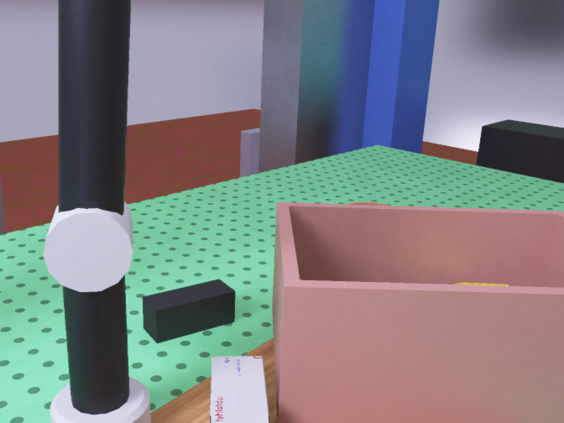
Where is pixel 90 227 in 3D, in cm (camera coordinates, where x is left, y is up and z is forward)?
(11.8, -1.0, 37.5)

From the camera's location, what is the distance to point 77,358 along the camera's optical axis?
415mm

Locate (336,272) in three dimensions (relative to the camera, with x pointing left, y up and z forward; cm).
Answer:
(-5.8, -6.4, 64.8)

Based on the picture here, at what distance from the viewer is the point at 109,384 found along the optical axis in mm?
424

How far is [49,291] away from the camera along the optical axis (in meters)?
0.68

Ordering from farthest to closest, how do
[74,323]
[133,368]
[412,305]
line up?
[133,368]
[412,305]
[74,323]

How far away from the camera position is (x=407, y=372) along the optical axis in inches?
18.52

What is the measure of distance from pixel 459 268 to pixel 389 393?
220 mm

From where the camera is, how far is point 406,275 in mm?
652

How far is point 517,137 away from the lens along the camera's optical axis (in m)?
2.34

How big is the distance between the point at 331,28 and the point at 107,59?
1688mm

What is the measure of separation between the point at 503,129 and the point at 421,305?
2.10 metres

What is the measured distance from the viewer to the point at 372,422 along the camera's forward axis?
1.588 feet

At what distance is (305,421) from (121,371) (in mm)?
151

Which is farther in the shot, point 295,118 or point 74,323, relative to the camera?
point 295,118

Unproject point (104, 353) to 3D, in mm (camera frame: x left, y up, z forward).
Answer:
(121, -97, 414)

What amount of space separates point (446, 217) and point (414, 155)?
2.611 feet

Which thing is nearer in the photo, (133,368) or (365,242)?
(133,368)

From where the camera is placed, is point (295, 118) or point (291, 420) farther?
point (295, 118)

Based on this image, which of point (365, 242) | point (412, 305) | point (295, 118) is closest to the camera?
point (412, 305)

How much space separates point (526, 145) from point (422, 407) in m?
2.05

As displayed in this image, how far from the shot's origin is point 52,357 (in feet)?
1.82

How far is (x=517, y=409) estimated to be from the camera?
0.48m
